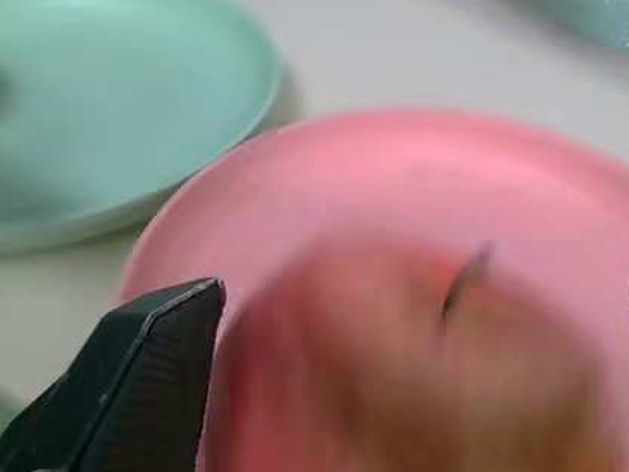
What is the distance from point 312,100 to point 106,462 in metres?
0.25

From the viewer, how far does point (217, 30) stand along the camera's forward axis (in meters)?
0.32

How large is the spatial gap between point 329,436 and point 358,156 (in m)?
0.14

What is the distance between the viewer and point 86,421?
6.2 cm

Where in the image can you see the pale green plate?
(86, 97)

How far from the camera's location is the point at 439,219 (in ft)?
0.73

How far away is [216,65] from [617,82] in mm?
232

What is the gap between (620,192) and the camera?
0.22m

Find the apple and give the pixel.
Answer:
(411, 424)

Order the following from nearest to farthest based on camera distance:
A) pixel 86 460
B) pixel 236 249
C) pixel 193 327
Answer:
1. pixel 86 460
2. pixel 193 327
3. pixel 236 249

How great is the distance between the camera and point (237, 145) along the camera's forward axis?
0.23 m

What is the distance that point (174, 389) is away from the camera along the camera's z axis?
0.259ft

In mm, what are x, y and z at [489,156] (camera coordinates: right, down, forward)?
(72, -33, 242)

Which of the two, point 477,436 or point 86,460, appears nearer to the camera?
point 86,460

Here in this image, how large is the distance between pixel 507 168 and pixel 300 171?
0.09 meters

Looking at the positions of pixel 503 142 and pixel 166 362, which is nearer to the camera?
pixel 166 362

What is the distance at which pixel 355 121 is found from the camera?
241 mm

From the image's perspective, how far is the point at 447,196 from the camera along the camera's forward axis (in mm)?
231

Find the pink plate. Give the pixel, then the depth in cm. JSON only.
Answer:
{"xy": [555, 189], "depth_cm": 23.2}

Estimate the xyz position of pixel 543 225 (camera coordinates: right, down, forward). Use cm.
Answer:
(8.8, -0.4, 22.1)
